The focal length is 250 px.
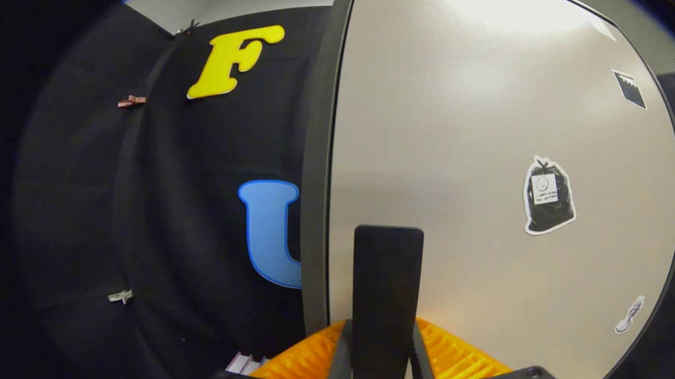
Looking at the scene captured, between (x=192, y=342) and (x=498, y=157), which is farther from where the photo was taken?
(x=192, y=342)

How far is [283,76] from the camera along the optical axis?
61.2 cm

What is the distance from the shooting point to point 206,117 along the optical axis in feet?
1.98

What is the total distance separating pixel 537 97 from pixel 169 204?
0.74 metres

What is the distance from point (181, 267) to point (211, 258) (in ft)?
0.35

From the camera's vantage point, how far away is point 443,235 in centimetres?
12.4

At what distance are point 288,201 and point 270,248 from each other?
13.7cm

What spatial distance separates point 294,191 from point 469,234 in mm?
505

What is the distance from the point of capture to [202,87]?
61.1 centimetres

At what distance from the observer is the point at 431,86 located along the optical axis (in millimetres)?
129

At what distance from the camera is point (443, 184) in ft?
0.41

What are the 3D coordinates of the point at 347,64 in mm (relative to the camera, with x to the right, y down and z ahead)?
(2, -89, 139)

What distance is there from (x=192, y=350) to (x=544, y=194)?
912 mm

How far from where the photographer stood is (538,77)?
0.383 feet

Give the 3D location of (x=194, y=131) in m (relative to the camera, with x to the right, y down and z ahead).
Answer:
(-0.397, -0.189, 0.601)

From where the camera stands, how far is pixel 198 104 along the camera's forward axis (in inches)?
23.89

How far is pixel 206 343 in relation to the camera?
1.756 ft

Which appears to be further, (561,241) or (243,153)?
(243,153)

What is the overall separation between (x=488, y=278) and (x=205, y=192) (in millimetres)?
638

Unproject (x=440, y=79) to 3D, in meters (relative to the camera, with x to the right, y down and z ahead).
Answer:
(0.057, -0.077, 0.128)
